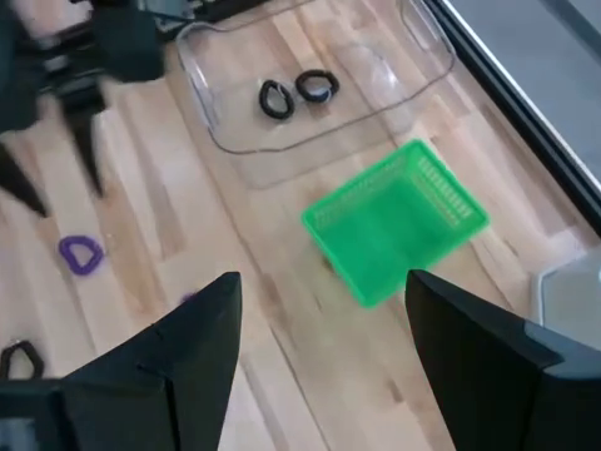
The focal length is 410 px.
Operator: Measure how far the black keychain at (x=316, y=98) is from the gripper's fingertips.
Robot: ~43.1cm.
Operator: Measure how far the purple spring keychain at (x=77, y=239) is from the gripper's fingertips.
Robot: ~43.9cm.
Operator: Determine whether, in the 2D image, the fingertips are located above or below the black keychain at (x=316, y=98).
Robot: Below.
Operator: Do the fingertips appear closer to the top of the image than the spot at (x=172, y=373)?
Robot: Yes.
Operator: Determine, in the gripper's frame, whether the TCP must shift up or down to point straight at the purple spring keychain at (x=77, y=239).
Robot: Down.
